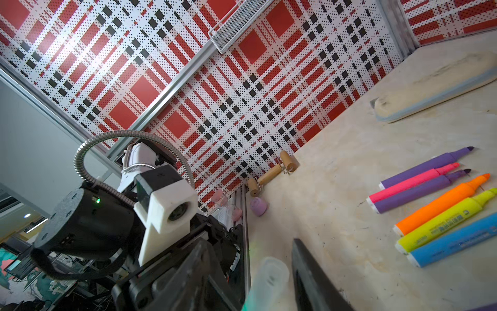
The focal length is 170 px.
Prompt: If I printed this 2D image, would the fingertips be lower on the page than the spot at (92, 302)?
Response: No.

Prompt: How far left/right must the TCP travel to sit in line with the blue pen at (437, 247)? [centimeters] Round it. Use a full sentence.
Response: The arm's lateral step to align the jaws with the blue pen at (437, 247) is 21 cm right.

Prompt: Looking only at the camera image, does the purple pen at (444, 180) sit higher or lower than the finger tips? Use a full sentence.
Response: The purple pen at (444, 180) is higher in the camera image.

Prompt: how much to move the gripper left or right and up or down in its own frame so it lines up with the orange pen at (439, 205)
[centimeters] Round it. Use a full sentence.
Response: The sideways and vertical offset from the gripper's axis to the orange pen at (439, 205) is 24 cm right and 7 cm down.

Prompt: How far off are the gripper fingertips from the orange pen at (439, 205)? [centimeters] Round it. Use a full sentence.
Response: Right now, the orange pen at (439, 205) is 27 cm from the gripper tips.

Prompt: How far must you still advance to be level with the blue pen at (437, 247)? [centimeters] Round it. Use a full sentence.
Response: For the fingertips to be even with the blue pen at (437, 247), the arm must advance 7 cm.

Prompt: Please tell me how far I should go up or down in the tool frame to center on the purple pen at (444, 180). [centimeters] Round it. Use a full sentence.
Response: The TCP, moving up or down in the gripper frame to center on the purple pen at (444, 180), needs to go 5 cm down.

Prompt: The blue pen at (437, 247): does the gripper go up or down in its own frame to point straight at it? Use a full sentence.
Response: In the tool frame, the vertical direction toward the blue pen at (437, 247) is down.

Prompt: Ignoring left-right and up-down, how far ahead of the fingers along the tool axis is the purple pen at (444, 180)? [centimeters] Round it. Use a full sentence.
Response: Projected onto the approach axis, the distance from the fingertips to the purple pen at (444, 180) comes to 14 cm.

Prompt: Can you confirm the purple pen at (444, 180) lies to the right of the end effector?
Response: yes

